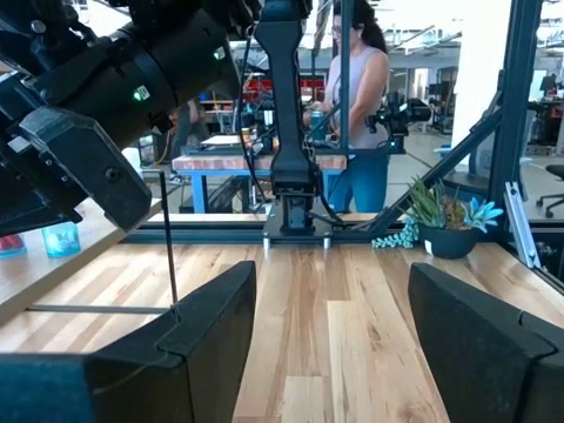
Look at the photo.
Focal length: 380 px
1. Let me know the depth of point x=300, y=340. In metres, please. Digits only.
0.422
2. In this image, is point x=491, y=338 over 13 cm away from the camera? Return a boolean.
false
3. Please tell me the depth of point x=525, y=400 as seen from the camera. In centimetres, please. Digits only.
5.8
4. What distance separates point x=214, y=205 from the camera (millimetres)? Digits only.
1997
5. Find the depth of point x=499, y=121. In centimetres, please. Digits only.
60.3
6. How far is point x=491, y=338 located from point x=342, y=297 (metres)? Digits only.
0.453
